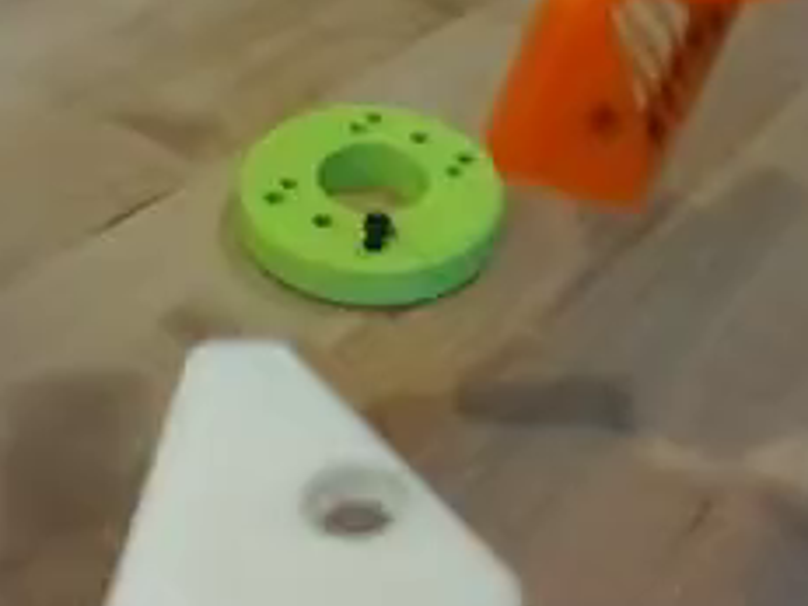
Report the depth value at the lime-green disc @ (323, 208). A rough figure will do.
The depth is 41 cm.
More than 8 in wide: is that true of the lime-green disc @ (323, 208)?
No
